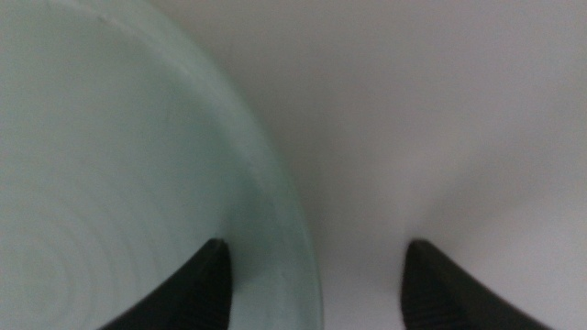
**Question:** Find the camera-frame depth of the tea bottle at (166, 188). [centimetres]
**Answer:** Not in the image.

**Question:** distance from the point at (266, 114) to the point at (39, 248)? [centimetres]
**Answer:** 7.8

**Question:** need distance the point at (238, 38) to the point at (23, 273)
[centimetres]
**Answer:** 9.5

